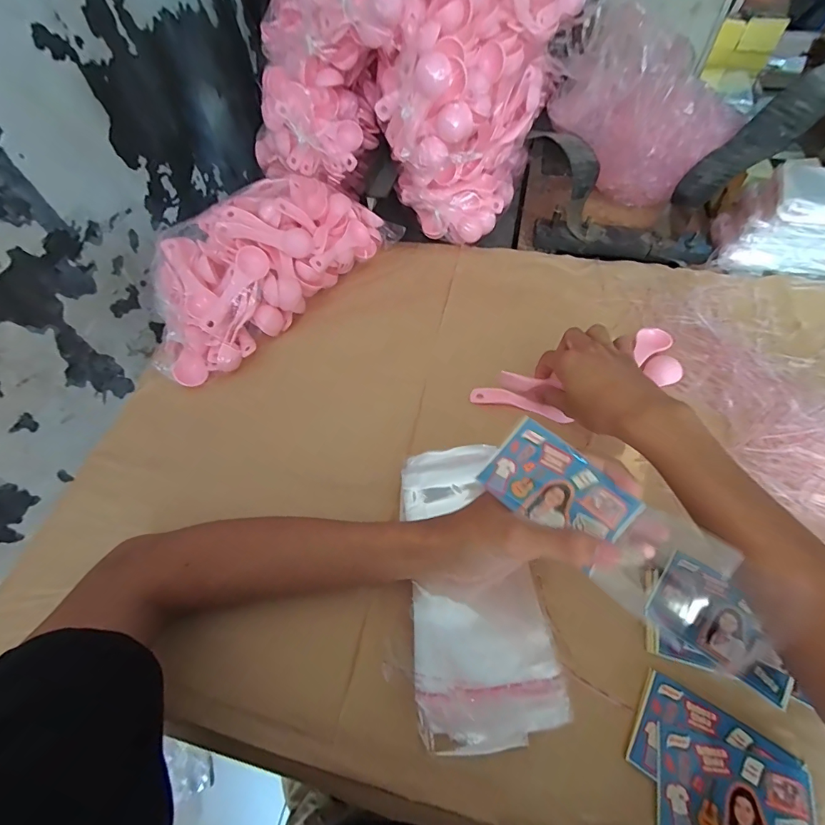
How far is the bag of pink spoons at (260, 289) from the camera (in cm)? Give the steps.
Opposite edges: (155, 362), (361, 203)
Physical span ≈ 32.8 cm
Span in pixels = √((361 - 155)² + (362 - 203)²) = 260 px
Focal length ≈ 400 px
Distance from the camera = focal length · physical span / span in pixels = 400 · 32.8 / 260 = 50.5 cm
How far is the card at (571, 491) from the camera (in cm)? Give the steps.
Opposite edges: (499, 449), (633, 549)
Physical span ≈ 11.2 cm
Span in pixels = √((633 - 499)² + (549 - 449)²) = 167 px
Distance from the camera = focal length · physical span / span in pixels = 400 · 11.2 / 167 = 26.8 cm
